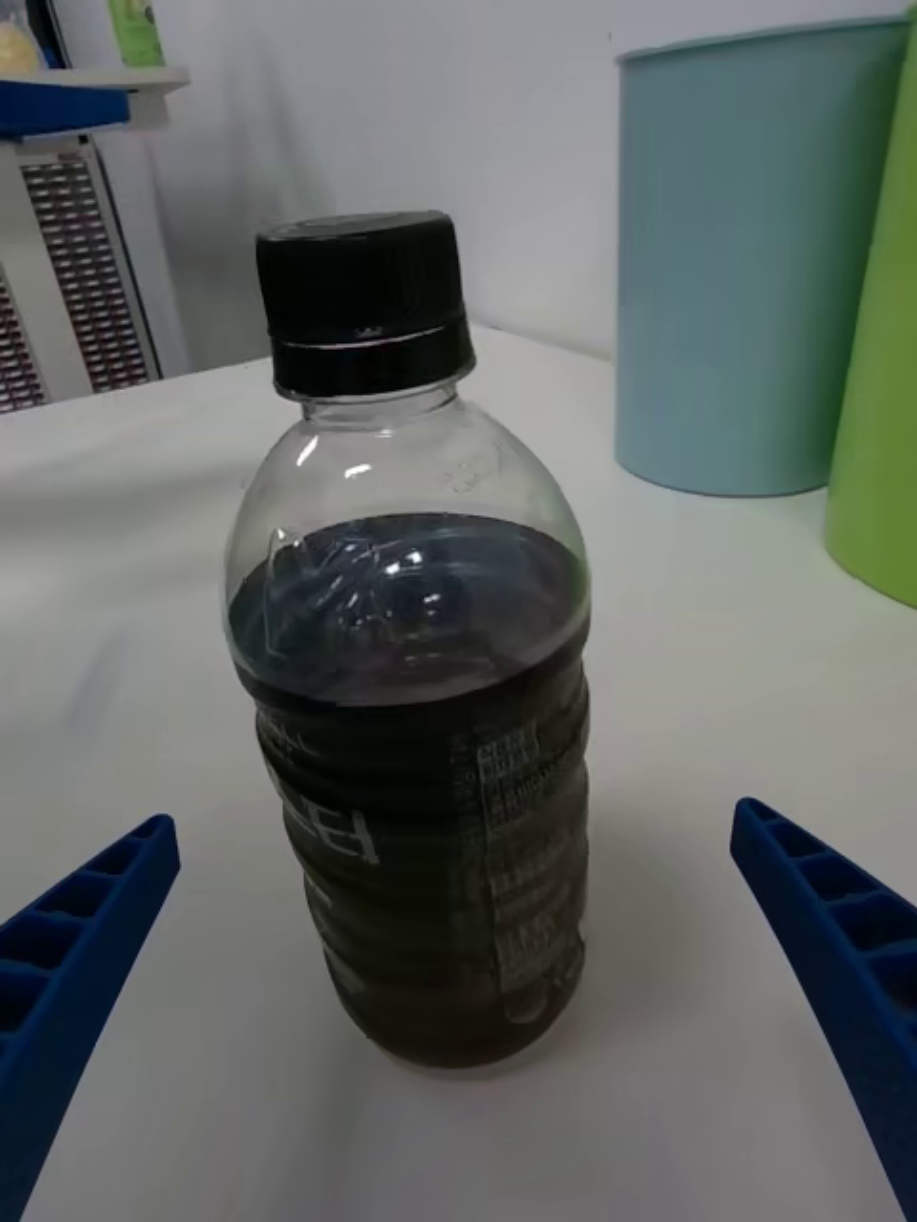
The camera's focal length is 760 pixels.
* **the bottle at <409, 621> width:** 6.1 centimeters
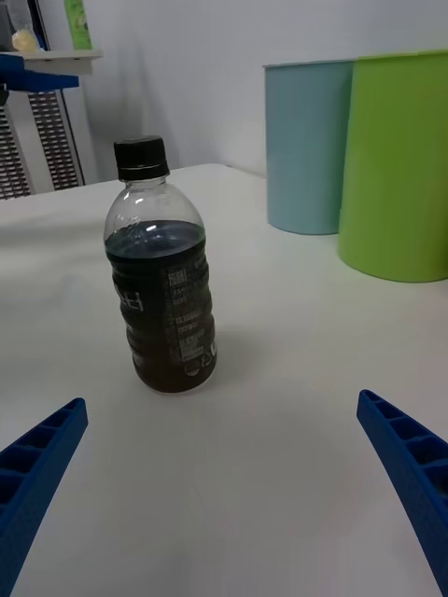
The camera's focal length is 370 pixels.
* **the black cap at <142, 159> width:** 2.8 centimeters
